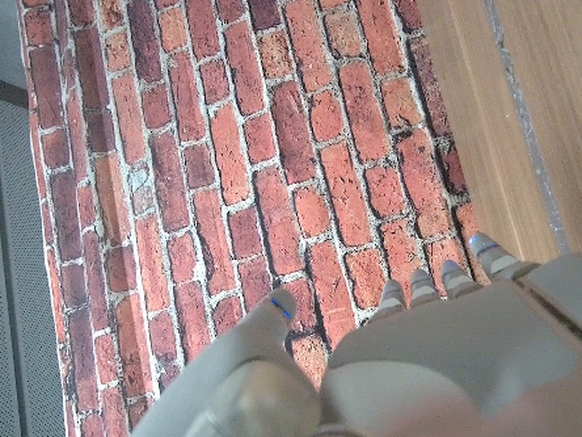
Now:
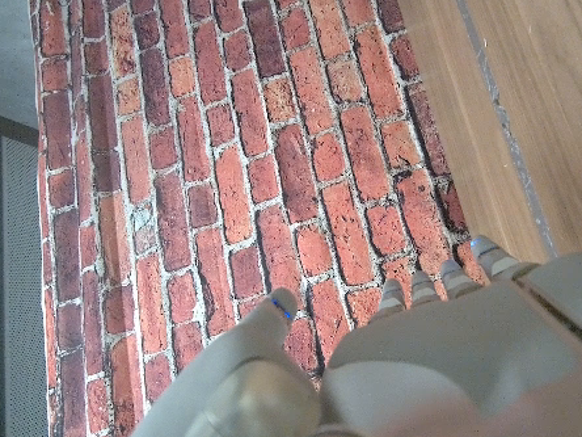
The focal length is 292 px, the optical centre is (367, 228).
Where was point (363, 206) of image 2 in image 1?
[362, 167]
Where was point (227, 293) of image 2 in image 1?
[226, 253]
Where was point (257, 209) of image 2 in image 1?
[254, 169]
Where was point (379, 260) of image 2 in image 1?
[377, 222]
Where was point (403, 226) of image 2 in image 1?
[402, 188]
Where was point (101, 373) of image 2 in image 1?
[108, 329]
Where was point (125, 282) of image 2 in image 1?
[125, 243]
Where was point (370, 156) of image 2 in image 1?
[369, 115]
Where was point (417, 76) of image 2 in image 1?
[420, 29]
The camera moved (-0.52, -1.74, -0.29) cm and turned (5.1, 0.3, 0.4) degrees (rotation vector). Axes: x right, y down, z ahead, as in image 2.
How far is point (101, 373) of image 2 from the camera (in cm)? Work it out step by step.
In image 1: (108, 329)
Lens distortion: small, but non-square pixels can throw off triangulation
Depth ≈ 55.9 cm
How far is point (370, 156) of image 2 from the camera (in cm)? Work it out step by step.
In image 1: (369, 115)
Lens distortion: small, but non-square pixels can throw off triangulation
Depth ≈ 55.7 cm
